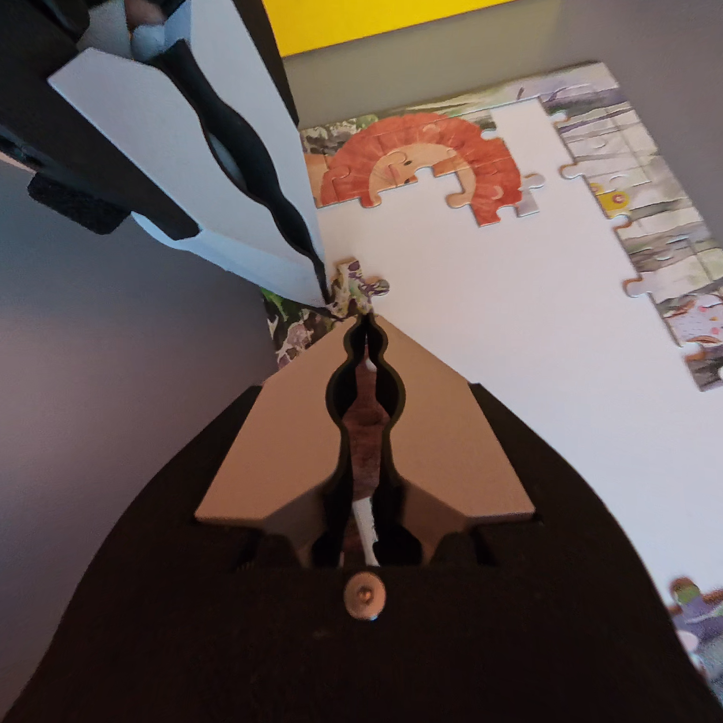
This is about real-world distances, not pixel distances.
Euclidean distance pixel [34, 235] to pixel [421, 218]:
19 centimeters.
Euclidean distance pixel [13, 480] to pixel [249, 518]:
15 centimeters.
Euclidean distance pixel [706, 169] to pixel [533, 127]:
9 centimeters.
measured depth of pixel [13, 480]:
15 centimeters.
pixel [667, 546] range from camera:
14 centimeters.
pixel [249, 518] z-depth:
7 centimeters.
